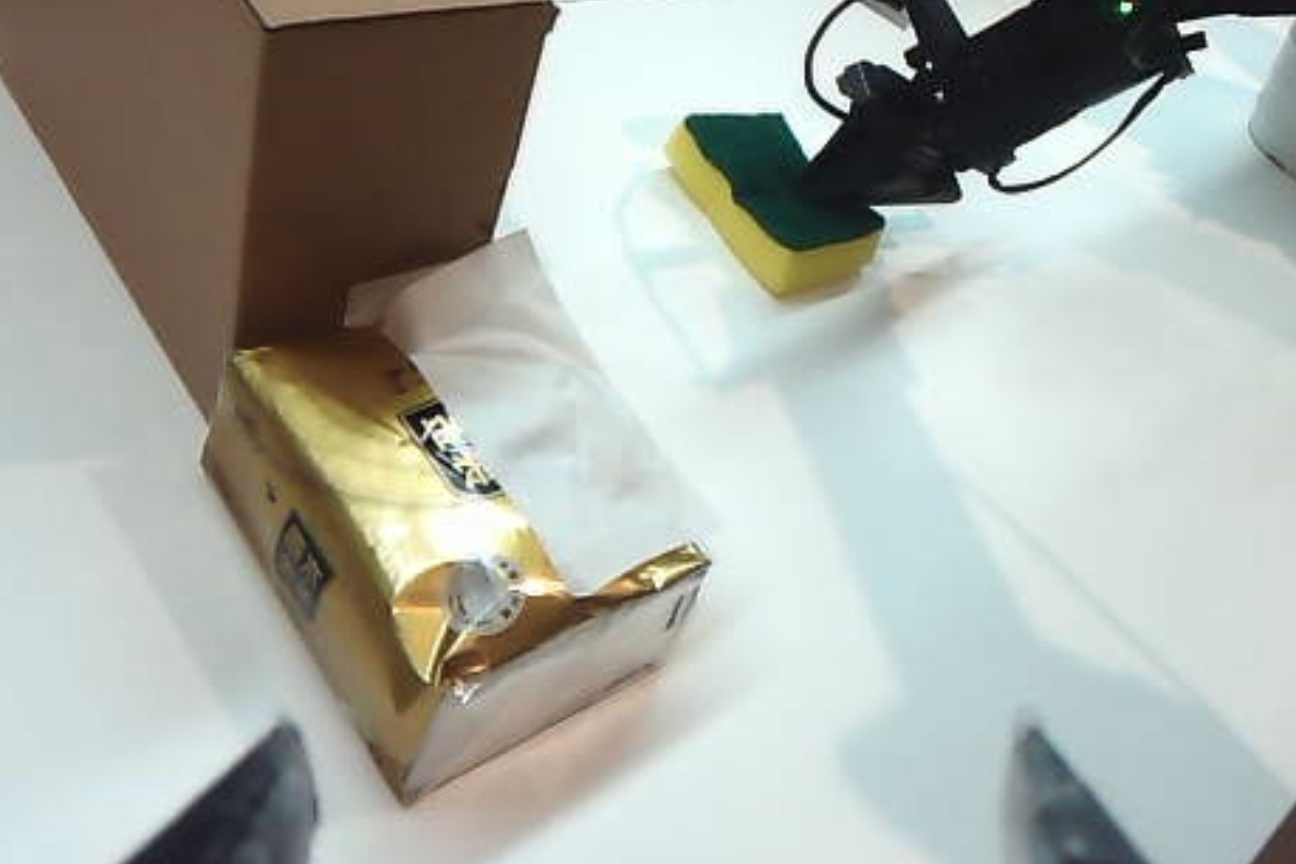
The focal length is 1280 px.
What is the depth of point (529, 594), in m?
0.363
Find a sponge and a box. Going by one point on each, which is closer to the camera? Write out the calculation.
Sponge: pixel (772, 199), depth ≈ 62.0 cm
Box: pixel (224, 4), depth ≈ 34.9 cm
Compare the depths: 34.9 < 62.0
Answer: box
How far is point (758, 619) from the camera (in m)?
0.465
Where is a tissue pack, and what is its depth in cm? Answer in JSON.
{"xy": [450, 549], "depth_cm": 36.6}
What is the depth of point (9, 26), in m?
0.503
